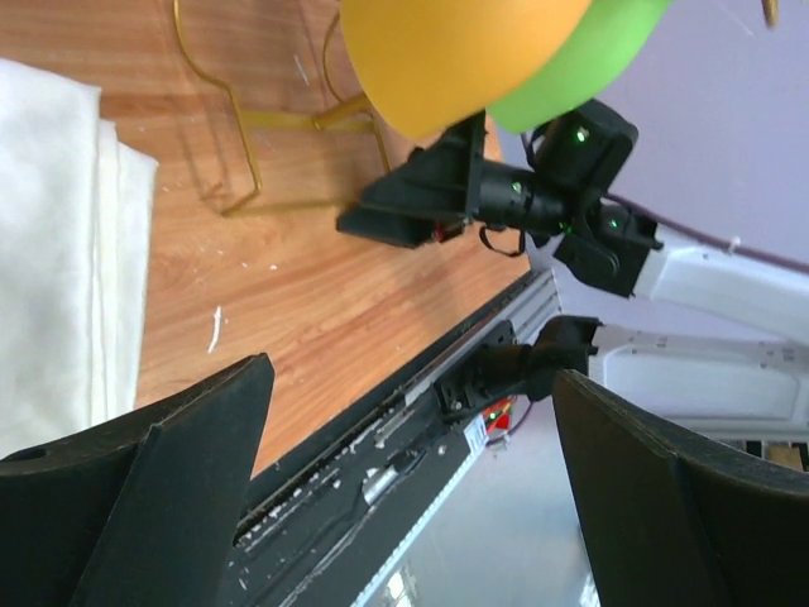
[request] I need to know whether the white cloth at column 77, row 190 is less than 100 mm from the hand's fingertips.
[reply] nope
